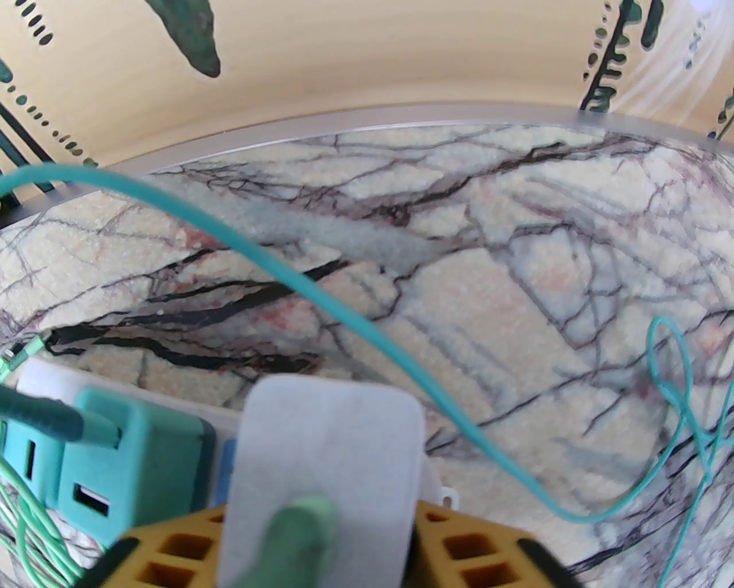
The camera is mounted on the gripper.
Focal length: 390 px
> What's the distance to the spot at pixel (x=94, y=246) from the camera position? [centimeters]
About 19.3 cm.
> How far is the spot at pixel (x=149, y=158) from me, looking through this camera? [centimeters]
About 22.2 cm.
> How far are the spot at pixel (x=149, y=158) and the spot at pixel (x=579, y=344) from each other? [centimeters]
About 26.8 cm.
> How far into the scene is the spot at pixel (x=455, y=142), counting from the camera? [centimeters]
About 18.8 cm.
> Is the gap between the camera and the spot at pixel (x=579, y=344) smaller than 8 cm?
No.
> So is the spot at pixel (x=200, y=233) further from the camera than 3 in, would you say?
Yes.
